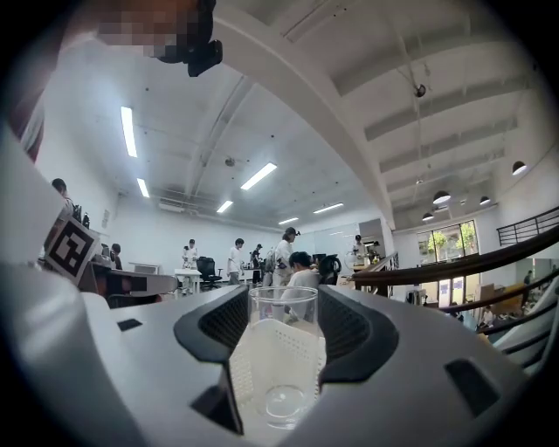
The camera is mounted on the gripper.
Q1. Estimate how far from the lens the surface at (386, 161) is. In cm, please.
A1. 319.7 centimetres

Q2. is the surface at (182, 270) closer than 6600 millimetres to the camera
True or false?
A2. True

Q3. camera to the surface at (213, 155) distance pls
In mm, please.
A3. 2933 millimetres

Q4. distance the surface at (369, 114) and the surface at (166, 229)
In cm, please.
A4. 700.2 centimetres

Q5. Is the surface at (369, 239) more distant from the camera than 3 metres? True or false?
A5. True

